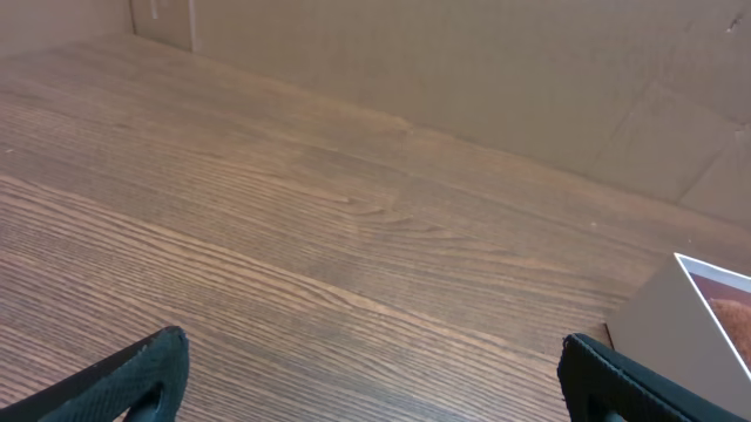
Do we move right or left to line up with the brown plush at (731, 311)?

right

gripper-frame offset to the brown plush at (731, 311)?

Right 250 mm / down 108 mm / forward 139 mm

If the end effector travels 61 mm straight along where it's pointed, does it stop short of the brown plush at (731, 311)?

Yes

